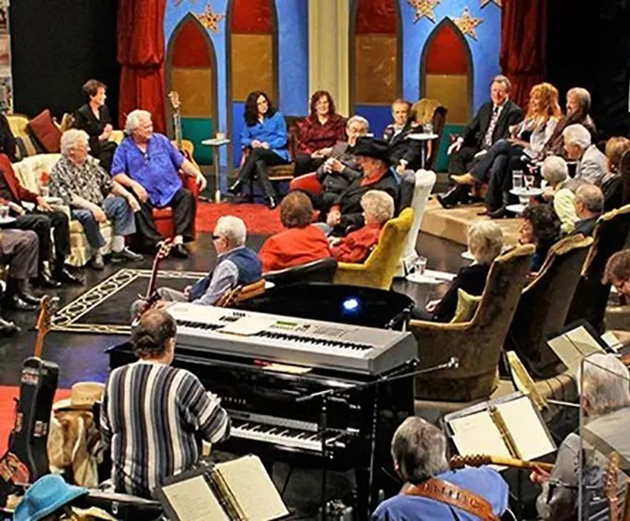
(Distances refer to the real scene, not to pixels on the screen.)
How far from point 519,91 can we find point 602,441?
973cm

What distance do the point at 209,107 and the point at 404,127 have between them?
278 centimetres

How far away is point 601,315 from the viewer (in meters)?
8.11

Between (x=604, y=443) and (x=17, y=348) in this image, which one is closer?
(x=604, y=443)

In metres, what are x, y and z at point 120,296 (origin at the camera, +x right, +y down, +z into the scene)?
(-1.31, 0.24, 9.59)

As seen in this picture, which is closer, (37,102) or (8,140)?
(8,140)

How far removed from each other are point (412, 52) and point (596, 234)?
20.7ft

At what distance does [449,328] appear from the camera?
6.82 meters

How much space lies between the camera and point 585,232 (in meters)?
8.10

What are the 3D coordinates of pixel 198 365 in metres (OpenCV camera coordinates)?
(-0.47, 0.43, 5.83)

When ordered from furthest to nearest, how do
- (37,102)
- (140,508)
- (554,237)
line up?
(37,102) > (554,237) > (140,508)

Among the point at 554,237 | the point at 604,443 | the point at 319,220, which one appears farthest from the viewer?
the point at 319,220

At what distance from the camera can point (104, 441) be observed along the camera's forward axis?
17.6 feet

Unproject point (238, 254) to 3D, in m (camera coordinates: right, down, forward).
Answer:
(-0.38, -0.03, 7.15)

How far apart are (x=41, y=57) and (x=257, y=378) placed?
8023 mm

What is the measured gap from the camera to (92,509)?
4.70 meters

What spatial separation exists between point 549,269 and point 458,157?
5.12 metres

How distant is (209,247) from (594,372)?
6.94 m

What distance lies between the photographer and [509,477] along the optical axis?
20.5ft

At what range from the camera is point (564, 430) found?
620 cm

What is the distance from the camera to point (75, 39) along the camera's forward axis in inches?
524

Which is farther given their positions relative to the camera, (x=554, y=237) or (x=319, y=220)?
(x=319, y=220)

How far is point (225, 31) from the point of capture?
46.3 feet
